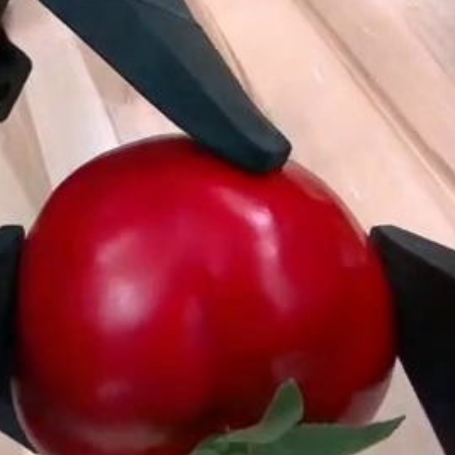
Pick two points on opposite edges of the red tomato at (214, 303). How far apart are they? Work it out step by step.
Physical span ≈ 6.0 cm
Edges: (17, 303), (389, 303)
Span in the image = 389 - 17 = 372 px
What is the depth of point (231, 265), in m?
0.078
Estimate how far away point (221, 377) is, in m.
0.077
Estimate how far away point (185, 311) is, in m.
0.076
